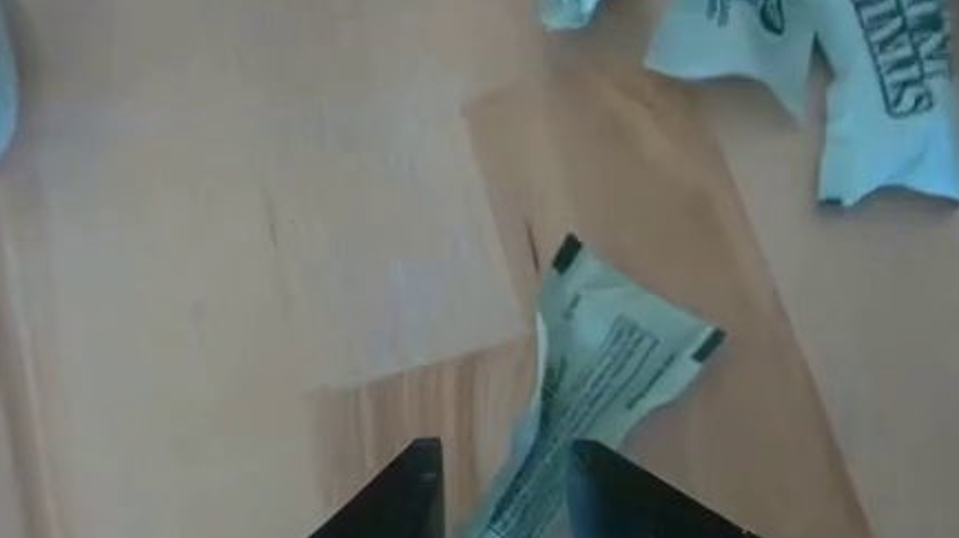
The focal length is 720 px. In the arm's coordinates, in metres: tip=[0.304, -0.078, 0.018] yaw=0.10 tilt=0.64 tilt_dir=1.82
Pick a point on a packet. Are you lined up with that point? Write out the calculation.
Packet: at (625, 346)
Spot straight below the gripper: (510, 479)
Gap right in the image ≈ 0.020 m
Gap up in the image ≈ 0.022 m
Image right, in the arm's axes = (cos(yaw), sin(yaw)) = (cos(0.10), sin(0.10)) = (0.995, 0.100)
Image up, in the arm's axes = (-sin(yaw), cos(yaw)) = (-0.100, 0.995)
Move = gap right * image right + gap up * image up = 0.020 * (0.995, 0.100) + 0.022 * (-0.100, 0.995) = (0.018, 0.024) m
Target = tip + move = (0.304, -0.078) + (0.018, 0.024) = (0.322, -0.054) m
Length of the move = sqrt(0.018^2 + 0.024^2) = 0.030 m
Lined up (within 0.02 m)? 0.030 >= 0.02, so no
